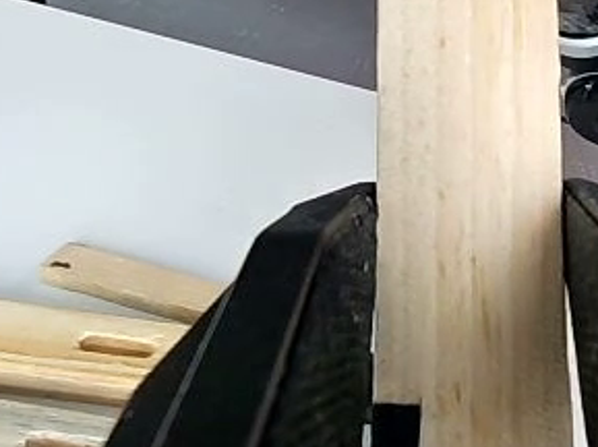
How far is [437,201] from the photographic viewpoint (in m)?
0.09

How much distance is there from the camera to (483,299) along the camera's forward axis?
8.9cm

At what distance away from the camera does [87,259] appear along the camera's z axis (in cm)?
36.7

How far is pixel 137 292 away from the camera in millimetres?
352

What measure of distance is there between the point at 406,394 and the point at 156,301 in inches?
10.78

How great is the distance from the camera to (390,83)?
94mm

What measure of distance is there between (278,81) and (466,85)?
534mm

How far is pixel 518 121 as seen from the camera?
0.09m

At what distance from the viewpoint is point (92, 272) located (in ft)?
1.18

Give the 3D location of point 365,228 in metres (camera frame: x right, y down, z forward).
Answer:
(0.009, 0.001, 0.090)

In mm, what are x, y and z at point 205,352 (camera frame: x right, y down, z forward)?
(-8, 12, 67)

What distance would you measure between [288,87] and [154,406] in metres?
0.56

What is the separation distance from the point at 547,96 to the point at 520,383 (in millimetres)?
42

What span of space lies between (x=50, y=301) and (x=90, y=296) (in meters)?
0.02

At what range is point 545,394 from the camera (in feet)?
0.28

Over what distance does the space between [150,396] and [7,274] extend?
337 mm

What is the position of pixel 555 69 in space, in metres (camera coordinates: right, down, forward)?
(0.039, -0.023, 0.088)

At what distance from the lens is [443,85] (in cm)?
9.2
